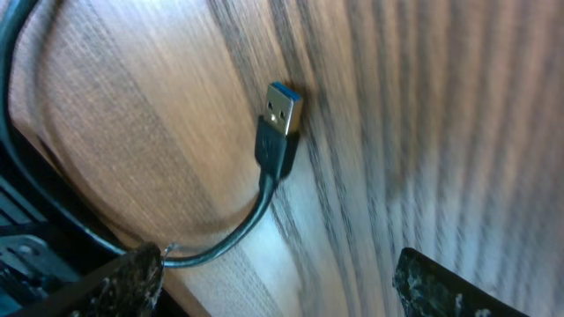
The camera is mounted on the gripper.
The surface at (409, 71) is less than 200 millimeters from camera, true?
Yep
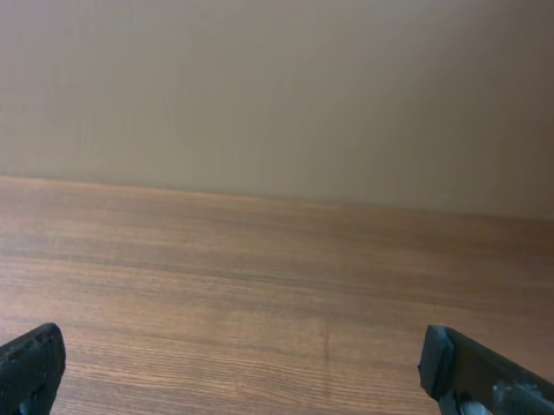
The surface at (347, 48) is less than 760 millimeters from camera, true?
Yep
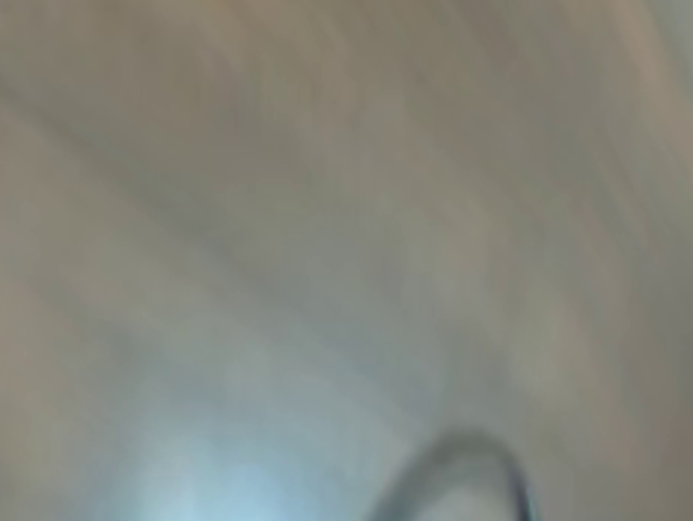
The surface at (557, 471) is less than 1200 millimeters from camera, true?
Yep
